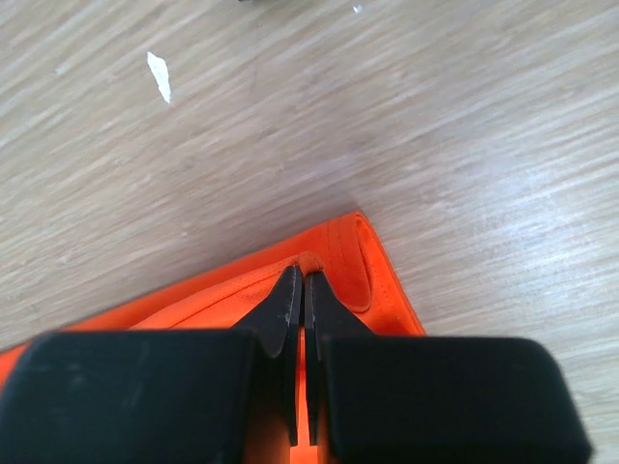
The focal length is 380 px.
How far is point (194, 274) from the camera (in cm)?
24.2
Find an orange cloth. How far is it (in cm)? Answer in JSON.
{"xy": [342, 246], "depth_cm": 19.6}
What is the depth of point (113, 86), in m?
0.227
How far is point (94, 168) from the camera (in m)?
0.244
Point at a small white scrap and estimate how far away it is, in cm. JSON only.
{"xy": [158, 65], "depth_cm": 21.8}
